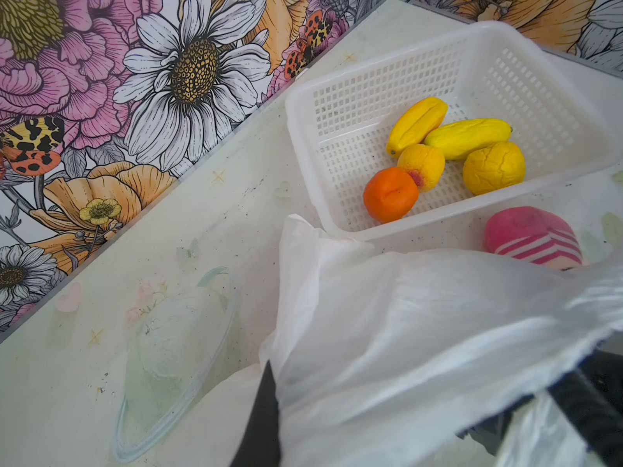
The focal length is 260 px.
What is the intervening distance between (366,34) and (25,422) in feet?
3.04

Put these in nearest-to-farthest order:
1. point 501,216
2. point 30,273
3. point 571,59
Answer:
point 501,216
point 30,273
point 571,59

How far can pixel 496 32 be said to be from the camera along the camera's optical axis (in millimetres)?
427

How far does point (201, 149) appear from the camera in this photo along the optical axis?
52.8 cm

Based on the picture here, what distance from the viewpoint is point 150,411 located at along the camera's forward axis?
1.181ft

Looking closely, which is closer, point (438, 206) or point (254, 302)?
point (254, 302)

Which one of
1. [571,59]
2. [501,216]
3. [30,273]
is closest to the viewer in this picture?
[501,216]

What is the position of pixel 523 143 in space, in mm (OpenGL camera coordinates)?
(314, 127, -429)

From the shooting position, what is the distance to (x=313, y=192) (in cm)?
34.8

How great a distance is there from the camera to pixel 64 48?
0.28 metres

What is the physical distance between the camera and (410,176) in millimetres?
403

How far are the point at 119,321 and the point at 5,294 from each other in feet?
0.71

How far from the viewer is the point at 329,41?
618 millimetres

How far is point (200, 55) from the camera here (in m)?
0.41

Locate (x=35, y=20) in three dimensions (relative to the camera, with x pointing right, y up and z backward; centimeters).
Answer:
(-31.0, 22.5, -25.4)

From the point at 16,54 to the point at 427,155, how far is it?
528mm

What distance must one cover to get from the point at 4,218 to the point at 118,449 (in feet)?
1.16

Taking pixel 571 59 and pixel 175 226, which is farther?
pixel 571 59

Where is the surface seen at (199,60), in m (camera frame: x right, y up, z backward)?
(-0.188, 0.272, -0.414)

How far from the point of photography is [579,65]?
517 mm

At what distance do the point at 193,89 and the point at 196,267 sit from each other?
0.959 feet

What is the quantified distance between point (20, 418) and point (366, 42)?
90.8cm
